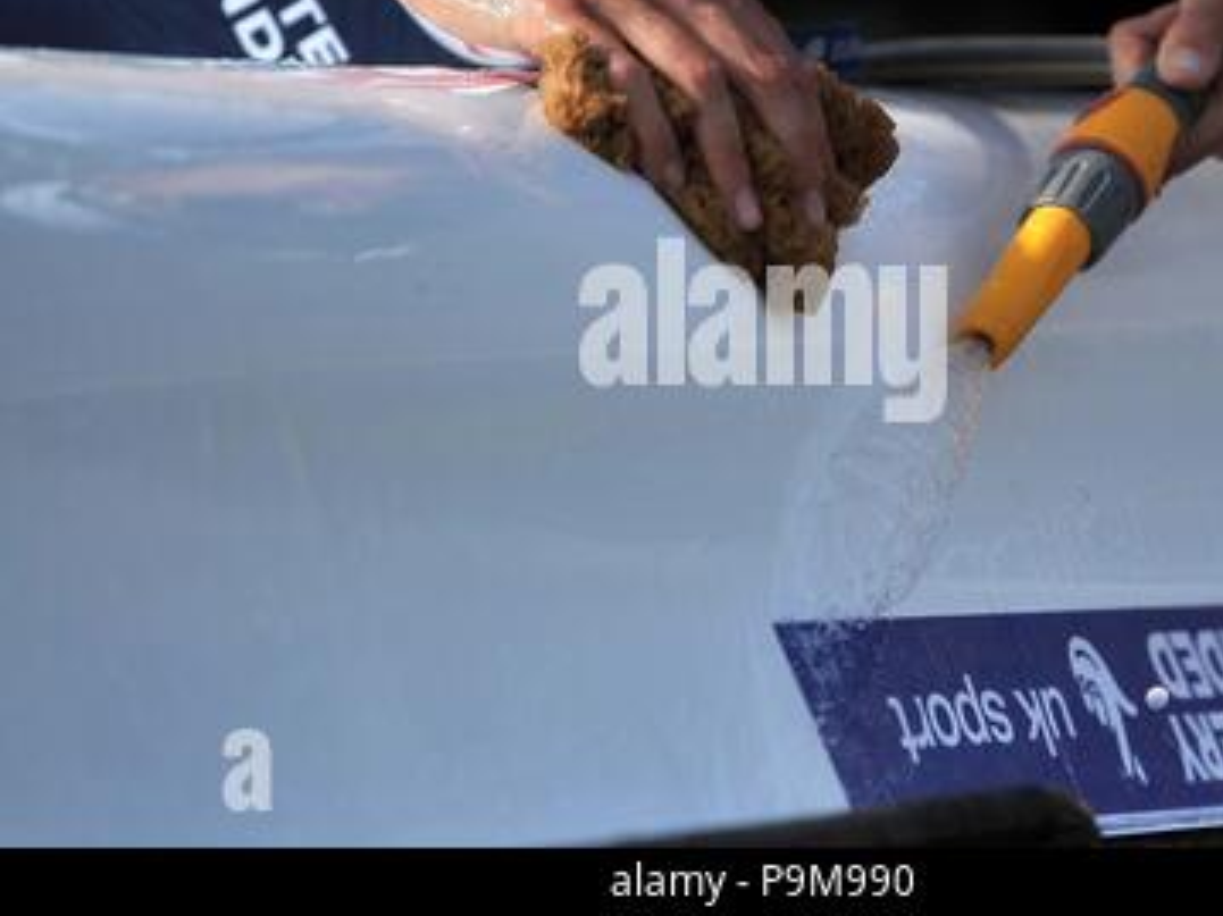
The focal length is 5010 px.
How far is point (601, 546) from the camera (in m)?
2.072
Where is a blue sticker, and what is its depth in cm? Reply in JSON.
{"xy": [1105, 713], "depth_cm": 224.3}
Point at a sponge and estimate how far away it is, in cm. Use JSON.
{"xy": [768, 161], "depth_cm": 211.6}
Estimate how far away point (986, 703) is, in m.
2.190
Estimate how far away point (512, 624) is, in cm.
204.0
